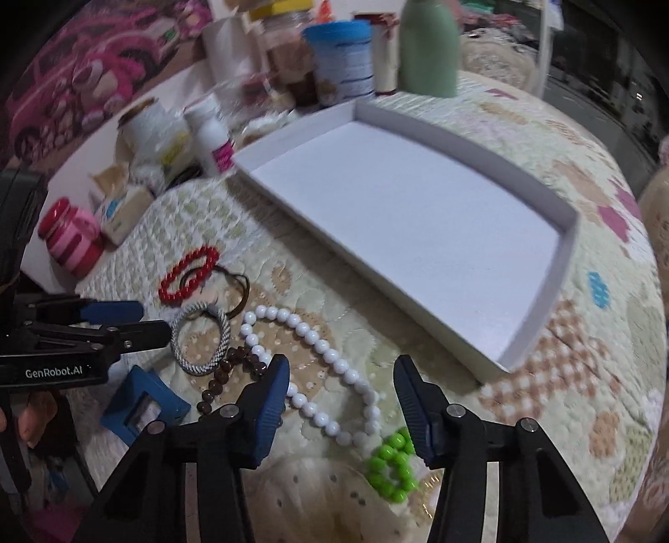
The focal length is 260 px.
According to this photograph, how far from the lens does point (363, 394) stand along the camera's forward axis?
0.501 ft

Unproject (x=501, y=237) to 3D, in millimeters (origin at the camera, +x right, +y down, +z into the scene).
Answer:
(149, -53, 194)

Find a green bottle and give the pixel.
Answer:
(427, 46)

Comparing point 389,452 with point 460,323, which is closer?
point 389,452

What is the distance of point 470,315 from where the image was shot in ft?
0.546

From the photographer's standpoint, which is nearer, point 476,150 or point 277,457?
point 277,457

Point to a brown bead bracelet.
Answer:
(222, 376)

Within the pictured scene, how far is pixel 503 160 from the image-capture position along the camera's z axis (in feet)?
0.685

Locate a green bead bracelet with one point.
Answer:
(389,460)

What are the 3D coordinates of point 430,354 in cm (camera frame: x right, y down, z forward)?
(6.2, 3.9, 16.0)

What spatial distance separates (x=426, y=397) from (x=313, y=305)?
11.8 centimetres

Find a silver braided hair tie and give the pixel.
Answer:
(226, 330)

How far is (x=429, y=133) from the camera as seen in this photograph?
25.7 centimetres

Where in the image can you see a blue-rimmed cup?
(343,63)

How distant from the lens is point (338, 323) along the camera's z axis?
0.588 ft

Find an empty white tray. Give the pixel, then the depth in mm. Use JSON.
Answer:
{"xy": [418, 217], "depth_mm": 213}

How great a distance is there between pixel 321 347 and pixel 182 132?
0.400 meters

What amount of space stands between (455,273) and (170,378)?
0.243 m

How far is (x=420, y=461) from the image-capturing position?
12.7cm

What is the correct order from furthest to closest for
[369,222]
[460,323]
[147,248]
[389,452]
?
[147,248], [369,222], [460,323], [389,452]

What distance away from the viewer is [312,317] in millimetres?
184

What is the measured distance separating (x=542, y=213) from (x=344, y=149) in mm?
249

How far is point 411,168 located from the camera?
0.251m
